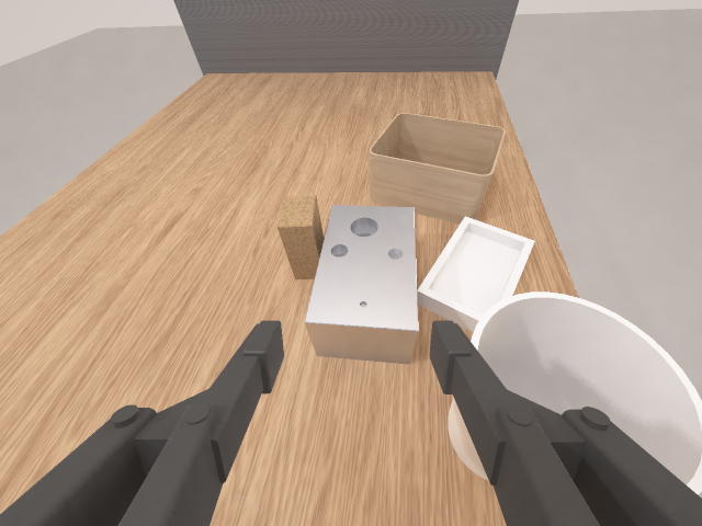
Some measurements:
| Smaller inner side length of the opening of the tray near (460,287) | 5.3 cm |
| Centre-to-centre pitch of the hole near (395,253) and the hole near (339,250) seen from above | 4.3 cm |
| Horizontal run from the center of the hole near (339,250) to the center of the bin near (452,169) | 17.9 cm |
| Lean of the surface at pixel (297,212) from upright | 90 degrees |
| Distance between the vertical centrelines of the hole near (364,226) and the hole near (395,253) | 3.8 cm |
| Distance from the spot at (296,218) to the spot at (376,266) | 7.5 cm |
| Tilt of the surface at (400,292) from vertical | 90 degrees |
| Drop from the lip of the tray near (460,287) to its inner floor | 1.2 cm |
